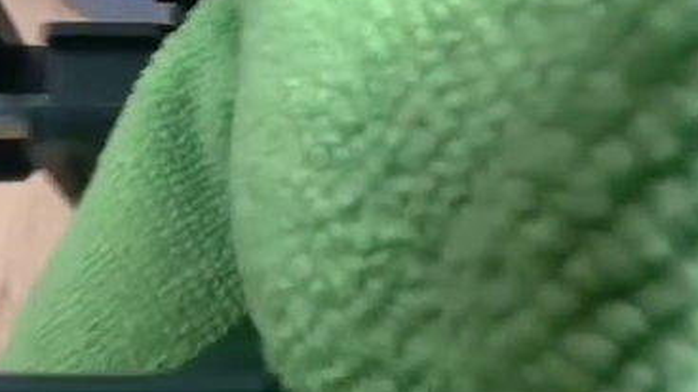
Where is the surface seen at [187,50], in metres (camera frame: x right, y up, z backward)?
(-0.022, 0.020, -0.081)

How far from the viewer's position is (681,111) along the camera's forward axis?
0.152ft

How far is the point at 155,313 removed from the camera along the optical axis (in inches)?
3.15

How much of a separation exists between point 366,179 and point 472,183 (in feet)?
0.035

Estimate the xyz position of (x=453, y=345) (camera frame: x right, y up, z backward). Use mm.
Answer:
(9, -13, -57)

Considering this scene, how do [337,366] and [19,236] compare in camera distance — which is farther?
[19,236]

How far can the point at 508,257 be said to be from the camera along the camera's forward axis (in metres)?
0.055

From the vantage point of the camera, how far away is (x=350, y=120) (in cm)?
6.2

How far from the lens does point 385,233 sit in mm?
60

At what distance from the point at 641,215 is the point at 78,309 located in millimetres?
71

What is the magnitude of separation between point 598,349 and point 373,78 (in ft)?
0.103

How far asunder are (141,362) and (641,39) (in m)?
0.067

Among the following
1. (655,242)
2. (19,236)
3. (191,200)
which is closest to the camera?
(655,242)

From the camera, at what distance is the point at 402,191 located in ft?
0.195

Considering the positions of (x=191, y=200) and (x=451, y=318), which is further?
(x=191, y=200)

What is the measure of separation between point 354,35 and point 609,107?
2.6 cm

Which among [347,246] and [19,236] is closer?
[347,246]

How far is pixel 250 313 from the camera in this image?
2.92 inches

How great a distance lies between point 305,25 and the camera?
0.223ft

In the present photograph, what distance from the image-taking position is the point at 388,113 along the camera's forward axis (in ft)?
0.197

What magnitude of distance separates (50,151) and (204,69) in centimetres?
5.7

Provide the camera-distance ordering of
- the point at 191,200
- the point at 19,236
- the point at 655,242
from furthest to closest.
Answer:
1. the point at 19,236
2. the point at 191,200
3. the point at 655,242

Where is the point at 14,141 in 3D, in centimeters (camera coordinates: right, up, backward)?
(-7.0, 1.1, -12.6)
